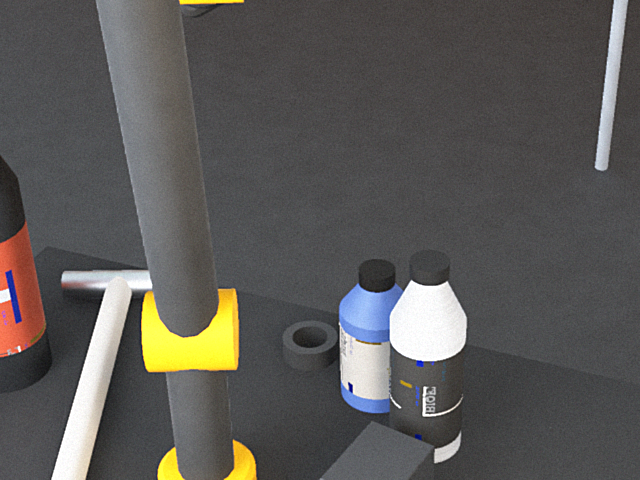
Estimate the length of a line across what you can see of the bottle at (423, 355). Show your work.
True span ≈ 5.6 cm
Endpoints: (390, 355), (464, 356)
Span in pixels = √((464 - 390)² + (356 - 355)²) = 74 px
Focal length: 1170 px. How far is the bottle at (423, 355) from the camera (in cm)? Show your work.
Distance from the camera = focal length · true span / span in pixels = 1170 · 5.6 / 74 = 88.5 cm
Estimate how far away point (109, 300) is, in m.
1.093
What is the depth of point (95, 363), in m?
1.014
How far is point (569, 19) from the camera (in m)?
3.446
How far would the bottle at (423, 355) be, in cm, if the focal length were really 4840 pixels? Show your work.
Distance from the camera = focal length · true span / span in pixels = 4840 · 5.6 / 74 = 366.3 cm
